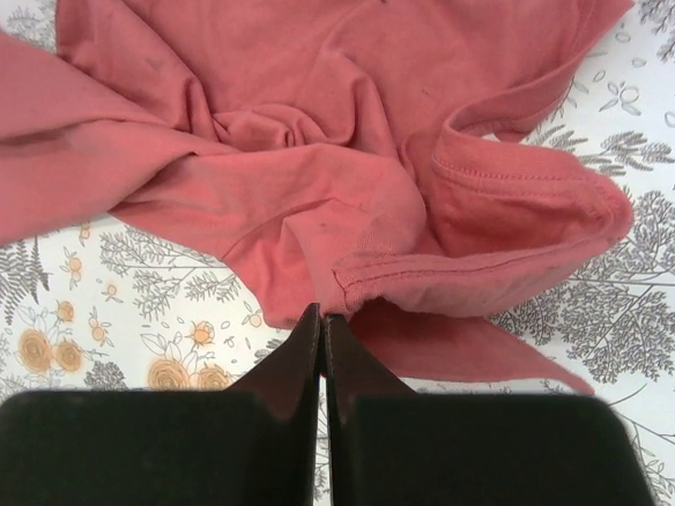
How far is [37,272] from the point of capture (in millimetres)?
387

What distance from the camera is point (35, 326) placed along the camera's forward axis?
39.5 cm

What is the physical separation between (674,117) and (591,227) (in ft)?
0.304

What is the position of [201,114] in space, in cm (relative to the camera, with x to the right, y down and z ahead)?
(-8.9, -9.1, 29.5)

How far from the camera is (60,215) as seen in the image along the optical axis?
35.3cm

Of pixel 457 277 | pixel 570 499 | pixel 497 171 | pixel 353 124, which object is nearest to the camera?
pixel 570 499

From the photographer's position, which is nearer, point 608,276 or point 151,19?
point 608,276

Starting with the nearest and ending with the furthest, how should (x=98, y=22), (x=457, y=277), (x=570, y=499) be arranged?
(x=570, y=499) → (x=457, y=277) → (x=98, y=22)

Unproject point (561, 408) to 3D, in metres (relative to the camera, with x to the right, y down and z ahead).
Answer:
(0.016, 0.011, 0.033)

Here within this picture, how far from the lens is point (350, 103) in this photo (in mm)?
267

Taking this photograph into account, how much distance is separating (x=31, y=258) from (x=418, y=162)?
1.122 ft

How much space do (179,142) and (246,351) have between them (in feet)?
0.496

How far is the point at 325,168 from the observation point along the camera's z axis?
0.842ft

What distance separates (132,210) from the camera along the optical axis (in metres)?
0.328

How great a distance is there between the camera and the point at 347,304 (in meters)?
0.144

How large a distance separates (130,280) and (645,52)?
0.365m

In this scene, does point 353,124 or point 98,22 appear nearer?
point 353,124

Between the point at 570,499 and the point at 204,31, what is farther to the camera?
the point at 204,31

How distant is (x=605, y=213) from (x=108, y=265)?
1.124ft

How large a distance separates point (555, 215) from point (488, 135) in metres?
0.072

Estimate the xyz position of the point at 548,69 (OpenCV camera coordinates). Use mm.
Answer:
(112, -98, 242)

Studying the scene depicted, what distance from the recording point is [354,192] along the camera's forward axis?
0.839 ft

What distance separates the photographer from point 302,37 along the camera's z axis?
288 mm
